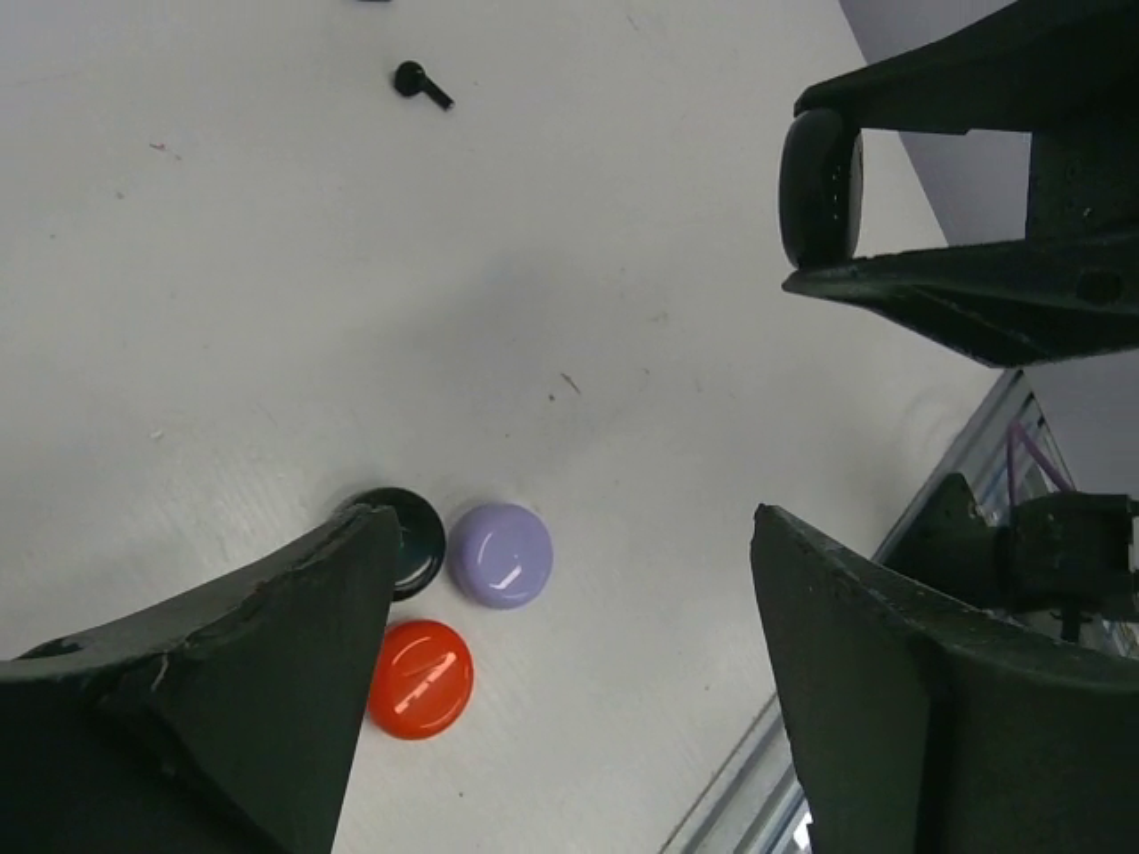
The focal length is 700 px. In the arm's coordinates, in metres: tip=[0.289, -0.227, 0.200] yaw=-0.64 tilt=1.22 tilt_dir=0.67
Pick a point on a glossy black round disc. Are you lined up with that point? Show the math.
Glossy black round disc: at (420, 525)
Spot straight below the gripper: (330, 568)
Error right in the image ~ 0.031 m
Error up in the image ~ 0.018 m
Image right, in the arm's axes = (cos(yaw), sin(yaw)) = (cos(-0.64), sin(-0.64)) = (0.802, -0.597)
Image up, in the arm's axes = (-sin(yaw), cos(yaw)) = (0.597, 0.802)
Move = error right * image right + error up * image up = 0.031 * (0.802, -0.597) + 0.018 * (0.597, 0.802) = (0.036, -0.004) m
Goal = tip + move = (0.289, -0.227) + (0.036, -0.004) = (0.325, -0.231) m
Length of the move = sqrt(0.036**2 + (-0.004)**2) = 0.036 m
Lined up (within 0.02 m)? 0.036 >= 0.02, so no
